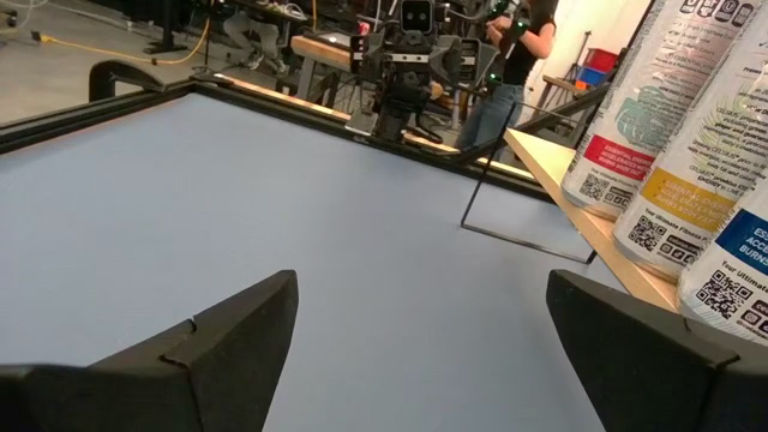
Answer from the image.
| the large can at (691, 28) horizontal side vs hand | Right. |
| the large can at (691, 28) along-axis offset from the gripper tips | 14.9 centimeters. |
